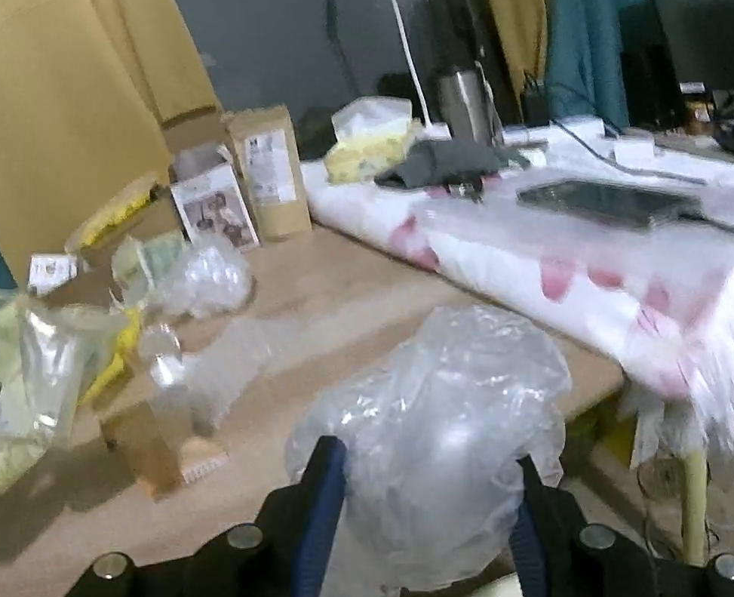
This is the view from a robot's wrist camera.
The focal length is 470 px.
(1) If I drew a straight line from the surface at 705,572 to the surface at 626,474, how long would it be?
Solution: 1063 mm
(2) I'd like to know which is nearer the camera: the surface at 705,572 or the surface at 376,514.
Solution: The surface at 705,572
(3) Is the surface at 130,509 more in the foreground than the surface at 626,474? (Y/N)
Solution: Y
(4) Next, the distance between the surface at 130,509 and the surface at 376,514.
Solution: 225 mm
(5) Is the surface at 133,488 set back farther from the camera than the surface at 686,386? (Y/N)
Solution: Y
